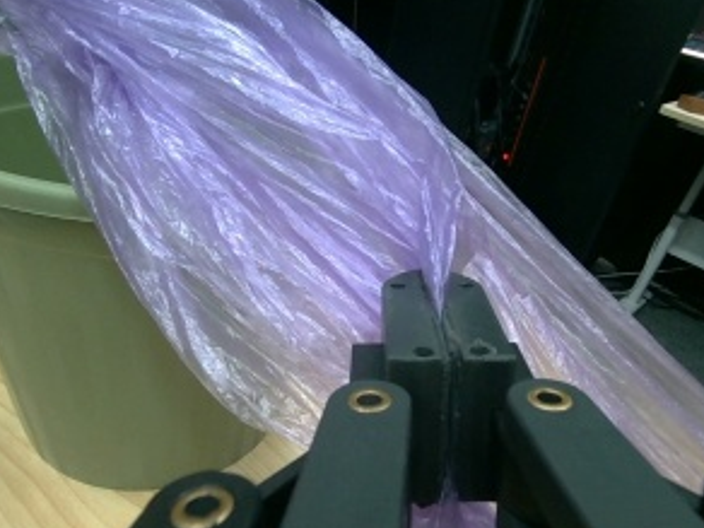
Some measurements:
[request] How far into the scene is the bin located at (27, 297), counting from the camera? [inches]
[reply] ~8.5 inches
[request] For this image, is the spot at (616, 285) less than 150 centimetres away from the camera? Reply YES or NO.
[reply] NO
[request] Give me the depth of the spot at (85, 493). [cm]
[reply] ~29.8 centimetres
